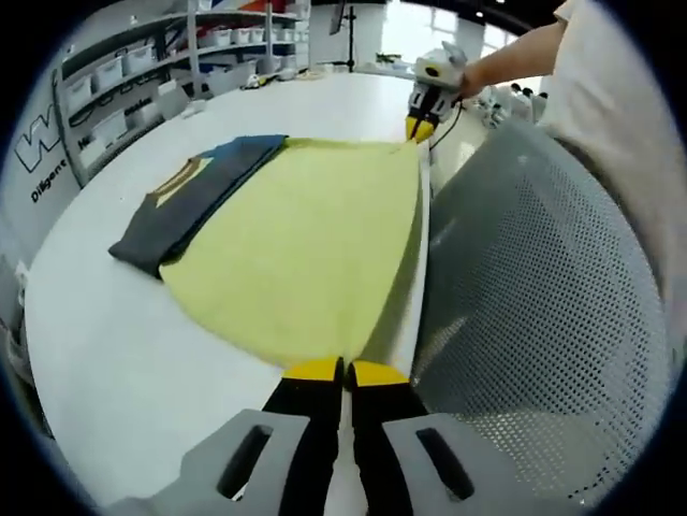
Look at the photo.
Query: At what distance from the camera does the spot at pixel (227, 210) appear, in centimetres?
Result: about 26.2 cm
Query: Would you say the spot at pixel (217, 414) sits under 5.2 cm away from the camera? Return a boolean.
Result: false
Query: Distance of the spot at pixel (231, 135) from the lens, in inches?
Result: about 17.3 in
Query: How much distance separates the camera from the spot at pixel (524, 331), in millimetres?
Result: about 100 mm
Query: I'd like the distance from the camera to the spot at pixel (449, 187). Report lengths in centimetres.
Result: about 27.2 cm
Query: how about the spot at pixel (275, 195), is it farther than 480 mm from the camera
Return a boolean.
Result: false
